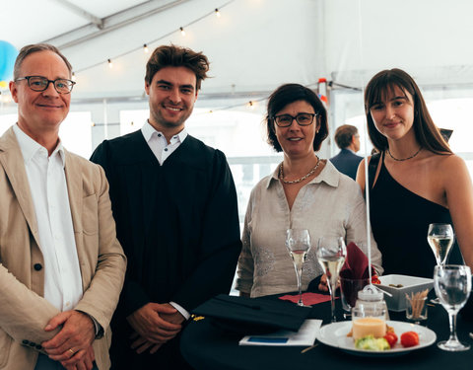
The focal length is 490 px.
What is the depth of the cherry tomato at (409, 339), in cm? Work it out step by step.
Edge pixels: (400, 339), (419, 339)
Actual size ≈ 4.3 cm
Size in the image = 419 - 400 = 19 px
Distance from the camera = focal length × actual size / size in the image = 490 × 4.3 / 19 = 110.9 cm
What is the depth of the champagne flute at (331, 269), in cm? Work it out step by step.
Edge pixels: (343, 239), (331, 321)
Actual size ≈ 23.4 cm
Size in the image = √((343 - 331)² + (321 - 239)²) = 83 px
Distance from the camera = focal length × actual size / size in the image = 490 × 23.4 / 83 = 138.1 cm
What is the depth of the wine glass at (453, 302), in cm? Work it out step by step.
Edge pixels: (452, 265), (452, 351)
Actual size ≈ 19.9 cm
Size in the image = 351 - 265 = 86 px
Distance from the camera = focal length × actual size / size in the image = 490 × 19.9 / 86 = 113.4 cm
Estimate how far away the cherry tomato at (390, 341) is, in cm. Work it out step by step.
Edge pixels: (386, 333), (395, 345)
Actual size ≈ 3.3 cm
Size in the image = √((395 - 386)² + (345 - 333)²) = 15 px
Distance from the camera = focal length × actual size / size in the image = 490 × 3.3 / 15 = 107.8 cm
